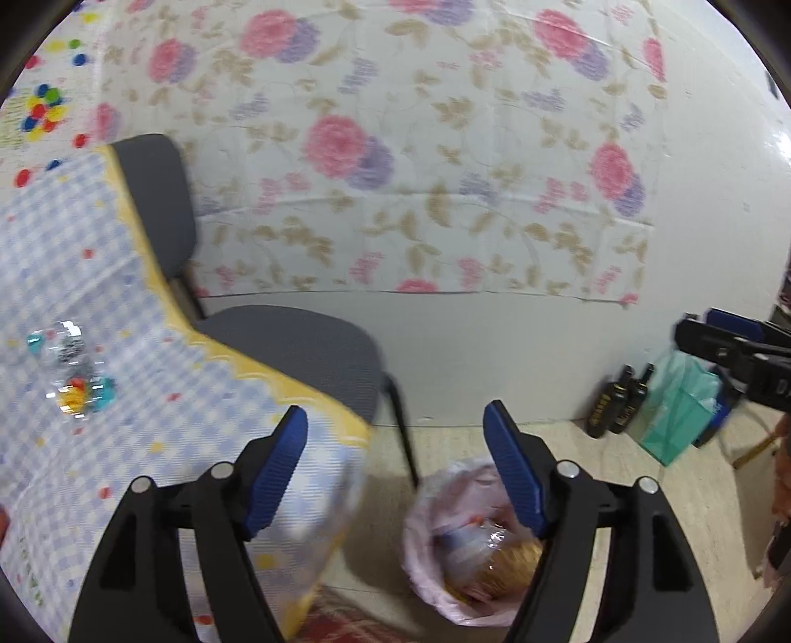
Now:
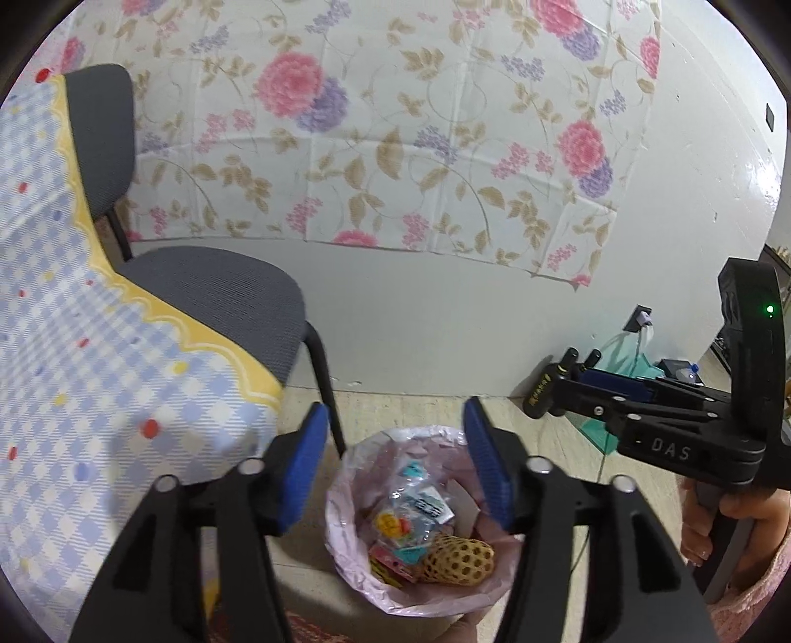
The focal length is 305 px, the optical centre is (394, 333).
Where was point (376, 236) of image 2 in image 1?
[436, 282]
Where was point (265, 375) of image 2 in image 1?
[355, 420]
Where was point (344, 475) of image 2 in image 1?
[420, 504]
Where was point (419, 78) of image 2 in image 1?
[453, 128]
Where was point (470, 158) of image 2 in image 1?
[511, 198]
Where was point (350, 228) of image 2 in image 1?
[411, 277]
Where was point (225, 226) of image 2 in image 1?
[292, 282]
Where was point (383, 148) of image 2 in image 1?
[431, 200]
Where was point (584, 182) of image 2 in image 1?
[618, 203]
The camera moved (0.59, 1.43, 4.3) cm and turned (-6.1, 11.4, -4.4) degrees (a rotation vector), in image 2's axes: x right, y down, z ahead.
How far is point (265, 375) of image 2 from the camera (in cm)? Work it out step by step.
Same point in image 1: (355, 420)
Lens distortion: too large to triangulate
Depth: about 21.5 cm
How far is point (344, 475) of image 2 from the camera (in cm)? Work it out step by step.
Same point in image 1: (420, 504)
Lens distortion: too large to triangulate
Depth: about 33.9 cm
